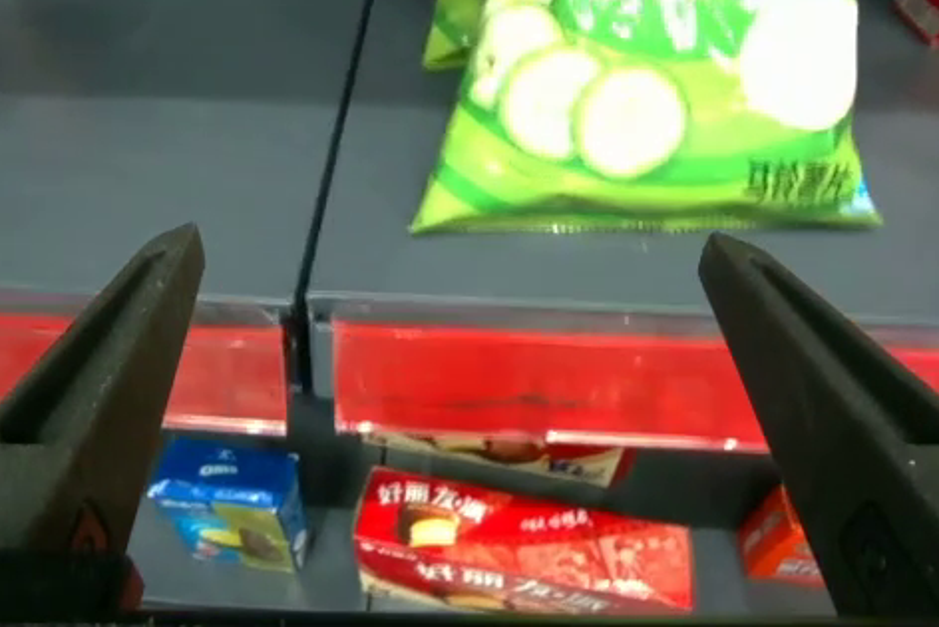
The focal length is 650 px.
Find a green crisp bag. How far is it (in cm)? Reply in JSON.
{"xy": [655, 108], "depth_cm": 20.4}
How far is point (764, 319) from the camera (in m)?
0.100
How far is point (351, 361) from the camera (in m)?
0.212
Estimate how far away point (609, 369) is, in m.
0.210
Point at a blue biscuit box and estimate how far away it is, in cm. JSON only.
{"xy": [225, 486], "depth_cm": 45.4}
